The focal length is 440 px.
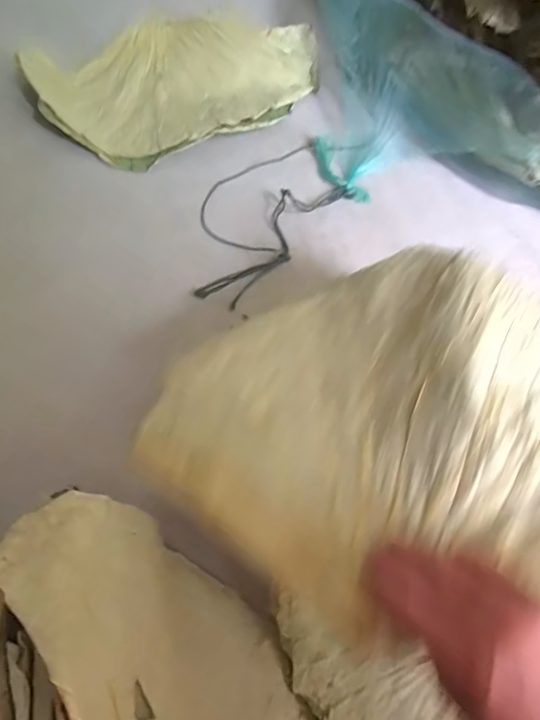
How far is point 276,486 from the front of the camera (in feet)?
1.100

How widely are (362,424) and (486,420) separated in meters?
0.092

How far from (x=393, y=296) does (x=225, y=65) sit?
0.604 m

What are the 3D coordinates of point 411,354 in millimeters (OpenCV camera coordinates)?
(118, -4, 367)

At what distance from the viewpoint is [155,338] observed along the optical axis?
67.5cm

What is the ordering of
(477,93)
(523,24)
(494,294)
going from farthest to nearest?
(477,93) > (523,24) > (494,294)

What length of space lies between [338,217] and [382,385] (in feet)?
1.254

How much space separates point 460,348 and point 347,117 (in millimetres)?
567

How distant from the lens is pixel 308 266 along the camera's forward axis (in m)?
0.617

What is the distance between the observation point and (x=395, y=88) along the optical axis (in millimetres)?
698

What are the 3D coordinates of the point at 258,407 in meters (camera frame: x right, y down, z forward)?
(-0.011, 0.042, 0.389)

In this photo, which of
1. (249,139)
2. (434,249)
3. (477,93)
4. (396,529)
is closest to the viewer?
(396,529)

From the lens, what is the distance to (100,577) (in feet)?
0.887

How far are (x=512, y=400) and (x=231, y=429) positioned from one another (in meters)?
0.222

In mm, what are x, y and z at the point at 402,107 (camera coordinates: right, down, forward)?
(213, -405, 707)

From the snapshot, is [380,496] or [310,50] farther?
[310,50]

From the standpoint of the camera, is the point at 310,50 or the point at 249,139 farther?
the point at 310,50

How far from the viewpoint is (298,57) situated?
79.4cm

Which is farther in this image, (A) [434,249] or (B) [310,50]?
(B) [310,50]

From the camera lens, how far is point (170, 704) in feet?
0.898

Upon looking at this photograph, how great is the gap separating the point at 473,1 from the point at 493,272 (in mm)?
450

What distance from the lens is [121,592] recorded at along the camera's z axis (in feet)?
0.942

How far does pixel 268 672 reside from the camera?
0.393m
